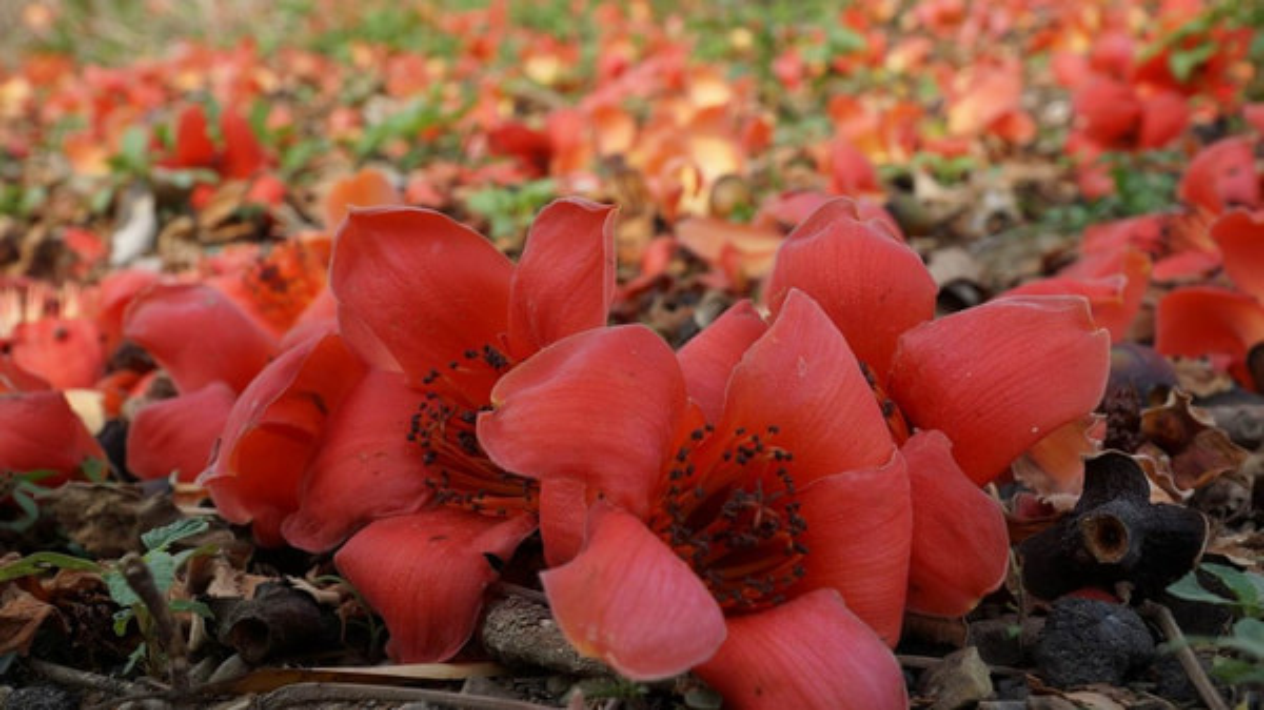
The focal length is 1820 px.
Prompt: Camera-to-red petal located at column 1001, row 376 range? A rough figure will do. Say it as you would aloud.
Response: forty-three centimetres

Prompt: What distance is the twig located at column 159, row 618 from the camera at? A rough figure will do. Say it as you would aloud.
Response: forty centimetres

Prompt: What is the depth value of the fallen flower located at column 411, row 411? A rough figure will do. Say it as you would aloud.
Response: forty-seven centimetres

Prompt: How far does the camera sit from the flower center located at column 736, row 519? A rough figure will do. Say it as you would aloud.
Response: forty-one centimetres

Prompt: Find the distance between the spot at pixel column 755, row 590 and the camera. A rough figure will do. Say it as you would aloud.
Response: forty-one centimetres

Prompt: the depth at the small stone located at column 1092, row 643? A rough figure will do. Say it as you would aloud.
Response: forty-two centimetres

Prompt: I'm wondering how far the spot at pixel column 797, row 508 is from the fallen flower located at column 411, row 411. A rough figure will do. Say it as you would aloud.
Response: eleven centimetres

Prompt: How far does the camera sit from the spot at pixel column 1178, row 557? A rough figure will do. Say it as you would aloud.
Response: forty-three centimetres

